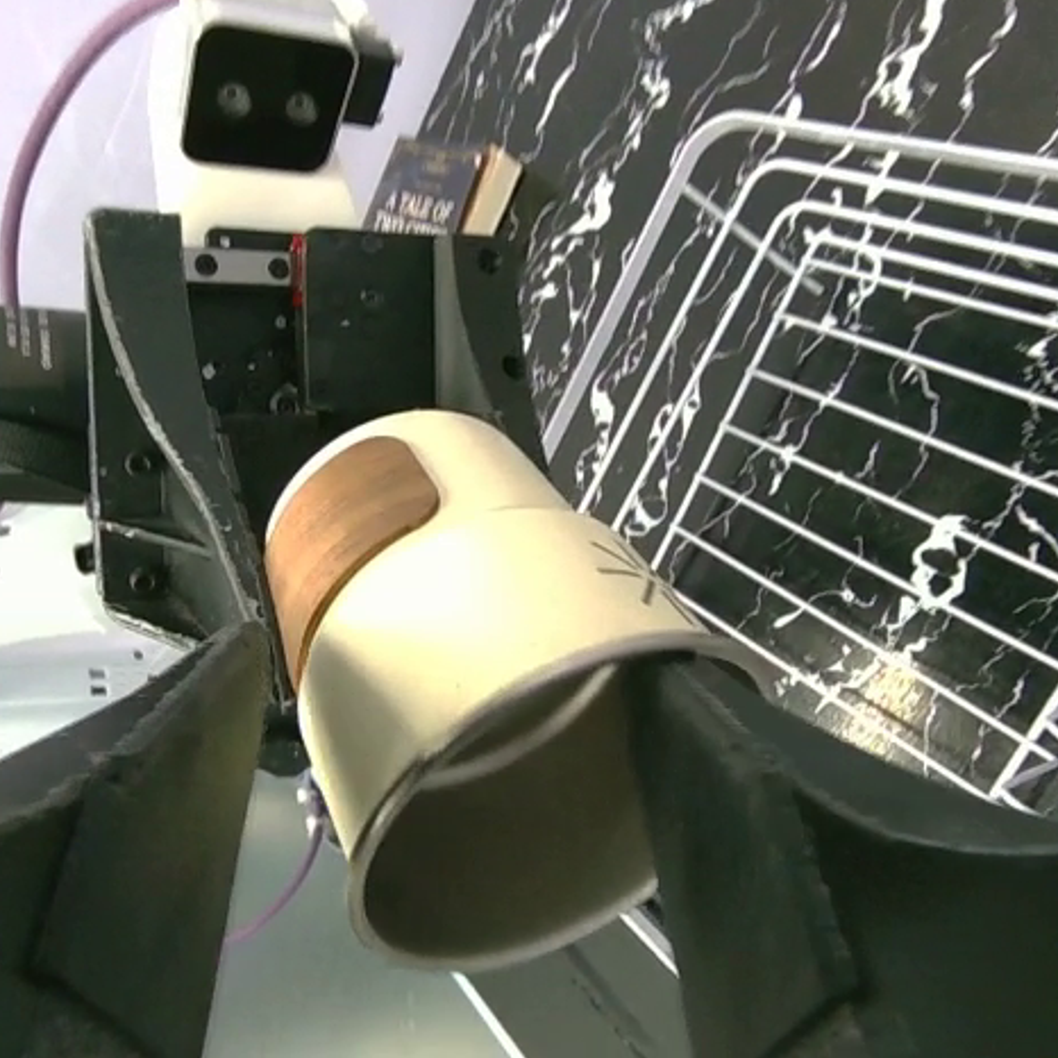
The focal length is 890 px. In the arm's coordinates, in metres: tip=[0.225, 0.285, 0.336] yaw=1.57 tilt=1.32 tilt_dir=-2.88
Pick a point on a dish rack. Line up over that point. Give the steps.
Dish rack: pixel (895, 482)
Spot straight below the gripper: (436, 640)
Gap right in the picture ≈ -0.022 m, ignoring height (the point only appears right of the landing spot because of the viewpoint)
Gap up in the picture ≈ 0.124 m
Picture right, in the arm's axes = (cos(yaw), sin(yaw)) = (cos(1.57), sin(1.57)) = (0.001, 1.000)
Picture up, in the arm's axes = (-sin(yaw), cos(yaw)) = (-1.000, 0.001)
Move = gap right · picture right + gap up · picture up = -0.022 · (0.001, 1.000) + 0.124 · (-1.000, 0.001) = (-0.124, -0.022) m
Target = tip + move = (0.225, 0.285) + (-0.124, -0.022) = (0.101, 0.263) m
Distance to move = √((-0.124)² + (-0.022)²) = 0.126 m
Lined up before the move (within 0.02 m)? 0.126 ≥ 0.02, so no
